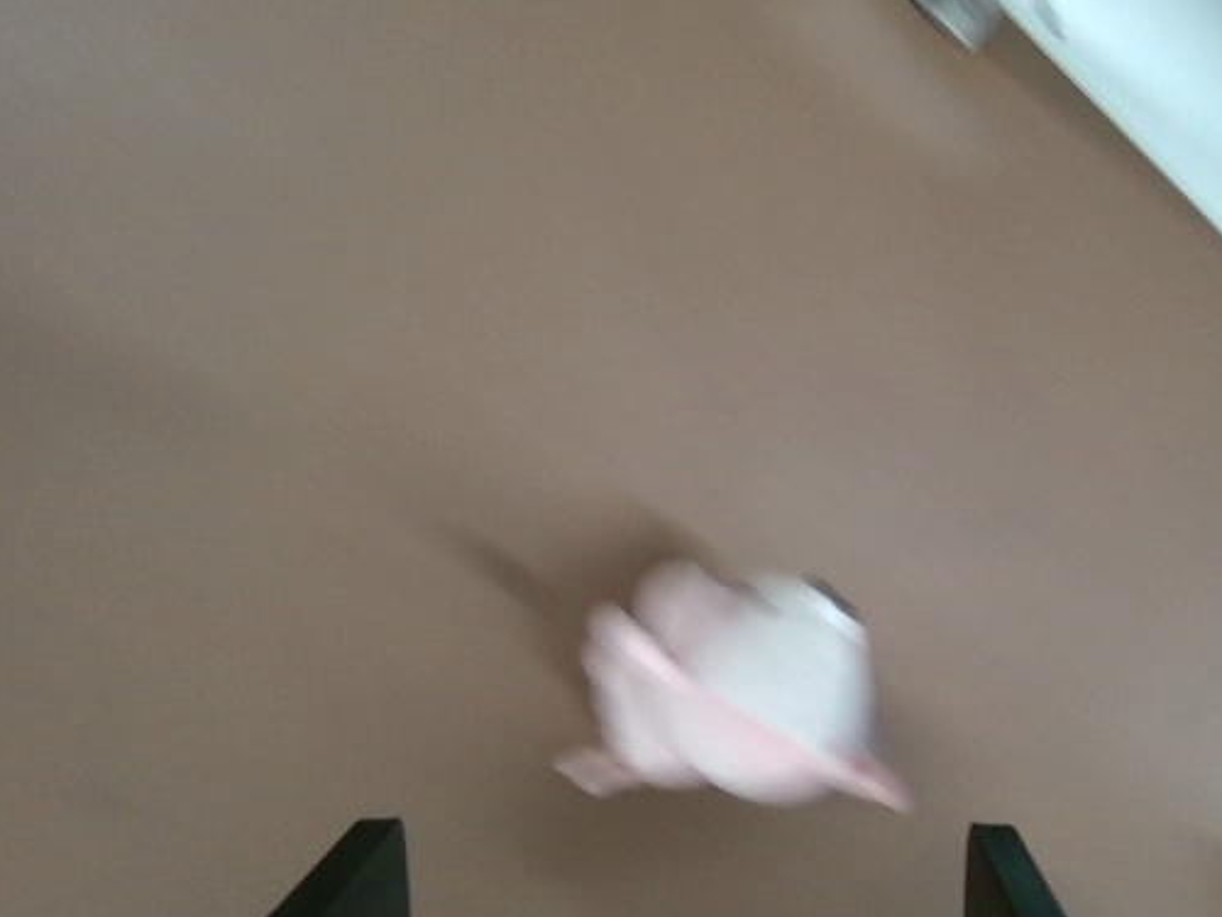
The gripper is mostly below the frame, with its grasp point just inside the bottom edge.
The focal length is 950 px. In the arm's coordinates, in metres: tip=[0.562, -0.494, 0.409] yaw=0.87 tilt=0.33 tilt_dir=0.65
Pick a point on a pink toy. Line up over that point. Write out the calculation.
Pink toy: at (729, 690)
Spot straight below the gripper: (503, 525)
Error right in the picture: about 0.087 m
Error up in the picture: about -0.060 m
Picture right, in the arm's axes = (cos(yaw), sin(yaw)) = (cos(0.87), sin(0.87)) = (0.645, 0.764)
Picture up, in the arm's axes = (-sin(yaw), cos(yaw)) = (-0.764, 0.645)
Move = error right * picture right + error up * picture up = 0.087 * (0.645, 0.764) + (-0.060) * (-0.764, 0.645) = (0.102, 0.028) m
New position = tip + move = (0.562, -0.494) + (0.102, 0.028) = (0.664, -0.466) m
Distance to move = sqrt(0.102^2 + 0.028^2) = 0.106 m
Already lined up (within 0.02 m)? 0.106 >= 0.02, so no
